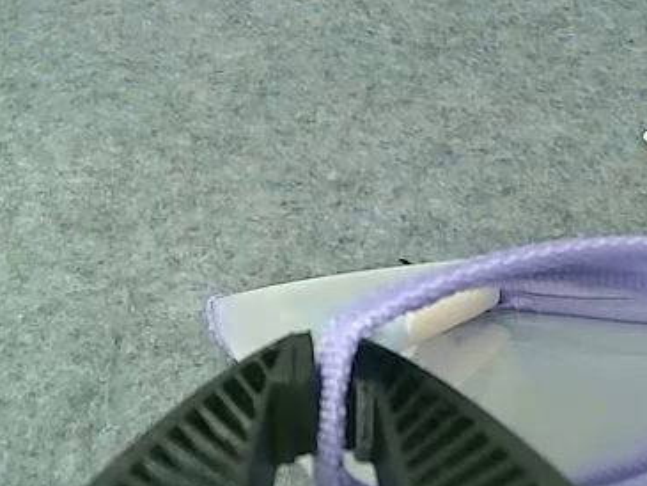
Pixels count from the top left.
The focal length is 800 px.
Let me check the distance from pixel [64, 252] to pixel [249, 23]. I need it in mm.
126 millimeters.
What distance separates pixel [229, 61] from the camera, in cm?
34.2 centimeters.
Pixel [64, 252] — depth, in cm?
30.5 centimeters.
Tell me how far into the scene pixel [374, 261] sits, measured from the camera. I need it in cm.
30.7 centimeters.
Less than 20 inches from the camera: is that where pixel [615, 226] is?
Yes.
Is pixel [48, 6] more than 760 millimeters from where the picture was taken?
No.
